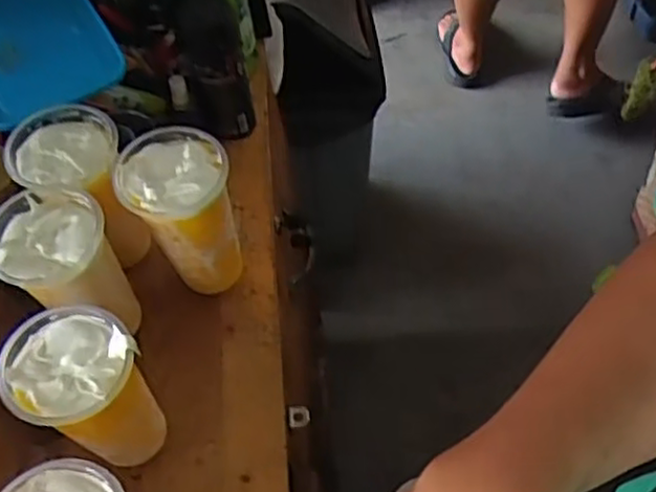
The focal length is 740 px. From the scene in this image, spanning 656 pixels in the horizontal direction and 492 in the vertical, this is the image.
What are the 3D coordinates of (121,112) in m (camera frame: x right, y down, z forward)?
(-0.203, -0.129, 0.766)

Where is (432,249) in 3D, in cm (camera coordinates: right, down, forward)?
(24.6, 1.1, 172.8)

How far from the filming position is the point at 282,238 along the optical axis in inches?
32.13

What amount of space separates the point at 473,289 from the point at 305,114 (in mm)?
666

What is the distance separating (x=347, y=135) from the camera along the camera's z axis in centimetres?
135.4

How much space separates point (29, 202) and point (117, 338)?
16.0cm

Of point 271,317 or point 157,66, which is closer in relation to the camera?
point 271,317

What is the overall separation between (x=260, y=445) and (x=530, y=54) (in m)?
1.794

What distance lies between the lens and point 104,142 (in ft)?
2.136

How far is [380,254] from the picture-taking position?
1724 millimetres

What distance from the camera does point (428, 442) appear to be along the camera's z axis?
1428 mm

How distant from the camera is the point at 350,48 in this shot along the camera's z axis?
1.275 metres

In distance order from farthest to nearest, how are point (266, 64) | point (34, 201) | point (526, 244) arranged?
point (526, 244), point (266, 64), point (34, 201)

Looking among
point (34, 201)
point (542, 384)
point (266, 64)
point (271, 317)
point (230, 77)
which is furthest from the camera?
point (266, 64)

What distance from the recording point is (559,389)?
30.3 cm

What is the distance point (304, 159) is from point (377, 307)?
1.539ft

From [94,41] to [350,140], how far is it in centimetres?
66.3

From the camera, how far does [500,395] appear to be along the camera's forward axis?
4.715ft

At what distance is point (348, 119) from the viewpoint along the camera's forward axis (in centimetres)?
131.9

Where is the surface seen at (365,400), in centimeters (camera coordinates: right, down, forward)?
(7.4, 30.4, 142.4)

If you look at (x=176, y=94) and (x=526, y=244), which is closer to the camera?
(x=176, y=94)

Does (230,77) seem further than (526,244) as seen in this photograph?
No

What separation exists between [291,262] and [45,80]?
0.300 metres
